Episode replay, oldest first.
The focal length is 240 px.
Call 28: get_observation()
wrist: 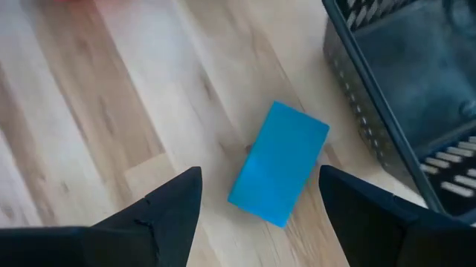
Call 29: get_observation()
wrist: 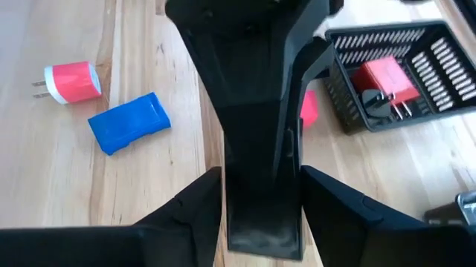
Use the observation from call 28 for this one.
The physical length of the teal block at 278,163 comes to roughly 6 centimeters.
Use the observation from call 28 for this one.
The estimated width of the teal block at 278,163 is 4 centimeters.
